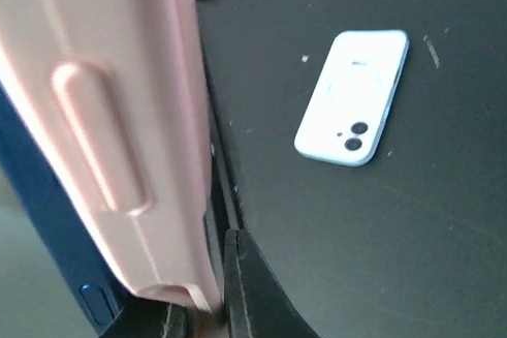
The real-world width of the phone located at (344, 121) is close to 7.7 centimetres.
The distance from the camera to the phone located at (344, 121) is 38.4 centimetres.
